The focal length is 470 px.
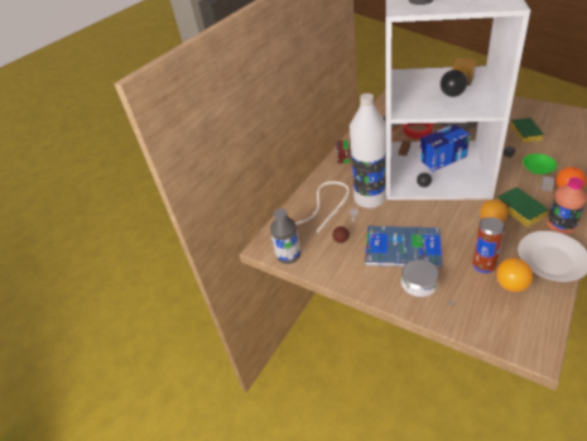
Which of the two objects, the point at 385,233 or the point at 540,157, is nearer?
the point at 385,233

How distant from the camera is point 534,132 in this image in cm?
136.4

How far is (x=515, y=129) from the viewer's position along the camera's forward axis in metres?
1.404

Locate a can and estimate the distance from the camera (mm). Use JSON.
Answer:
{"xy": [487, 244], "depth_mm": 986}

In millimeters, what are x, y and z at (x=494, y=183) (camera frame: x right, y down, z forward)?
(520, -94, 1183)

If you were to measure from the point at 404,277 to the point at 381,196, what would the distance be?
28.3 centimetres

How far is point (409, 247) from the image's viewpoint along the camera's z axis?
1.128m

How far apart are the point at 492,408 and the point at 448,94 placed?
1195mm

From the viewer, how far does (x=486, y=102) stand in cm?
109.8

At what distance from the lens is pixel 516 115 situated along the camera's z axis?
1479 mm

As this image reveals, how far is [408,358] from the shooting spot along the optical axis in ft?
6.168

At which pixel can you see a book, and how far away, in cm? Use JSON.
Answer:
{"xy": [403, 245], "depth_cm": 113.3}

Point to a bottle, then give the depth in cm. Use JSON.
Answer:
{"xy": [567, 206], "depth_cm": 104.7}

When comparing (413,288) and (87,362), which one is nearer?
(413,288)

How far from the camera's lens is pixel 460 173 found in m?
1.295

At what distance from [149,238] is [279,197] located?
119.4 centimetres

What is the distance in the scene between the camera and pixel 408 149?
138.8 cm

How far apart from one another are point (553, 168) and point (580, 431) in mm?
971

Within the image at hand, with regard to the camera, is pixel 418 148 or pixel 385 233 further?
pixel 418 148

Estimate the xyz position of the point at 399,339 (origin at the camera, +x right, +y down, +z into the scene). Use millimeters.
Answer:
(439, 489, 1945)

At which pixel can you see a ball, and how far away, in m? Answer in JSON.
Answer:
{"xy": [453, 82], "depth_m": 1.088}
